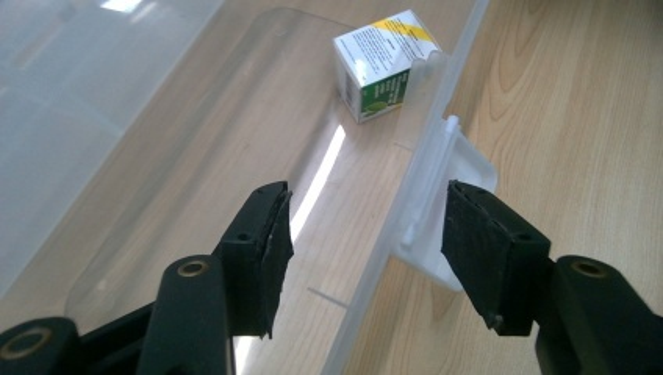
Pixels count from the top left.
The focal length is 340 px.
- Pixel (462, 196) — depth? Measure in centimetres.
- 9.1 centimetres
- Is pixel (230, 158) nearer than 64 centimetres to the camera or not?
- yes
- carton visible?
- yes
